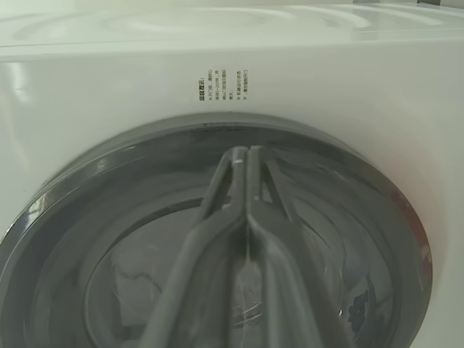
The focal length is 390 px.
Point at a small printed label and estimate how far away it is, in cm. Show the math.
Position in the image: (222, 85)
Edge pixels: (197, 84), (249, 84)
Span in pixels = 249 − 197 = 52 px
Actual span ≈ 4.9 cm
Depth = focal length × actual span ÷ span in pixels = 390 × 4.9 ÷ 52 = 36.8 cm
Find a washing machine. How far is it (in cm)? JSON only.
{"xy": [25, 133], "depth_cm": 36.7}
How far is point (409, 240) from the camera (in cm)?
43.2
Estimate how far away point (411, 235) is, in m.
0.430
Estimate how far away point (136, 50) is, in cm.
35.8
